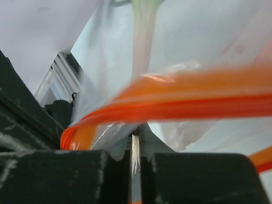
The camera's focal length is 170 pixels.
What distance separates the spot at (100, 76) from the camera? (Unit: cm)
Seen from the camera, the spot at (100, 76) lies at a depth of 52.0 cm.
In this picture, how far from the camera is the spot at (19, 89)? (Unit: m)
The z-distance from the camera to the spot at (19, 89) is 0.075 m.
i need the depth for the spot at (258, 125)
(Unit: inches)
Seen from the camera, the spot at (258, 125) lies at a depth of 11.9 in.
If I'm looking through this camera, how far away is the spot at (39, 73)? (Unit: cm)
The spot at (39, 73) sits 66.2 cm from the camera.
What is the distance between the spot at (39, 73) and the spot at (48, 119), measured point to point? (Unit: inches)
The actual distance between the spot at (39, 73) and the spot at (48, 119) is close to 27.6 in.
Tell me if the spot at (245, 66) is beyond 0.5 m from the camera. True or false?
false
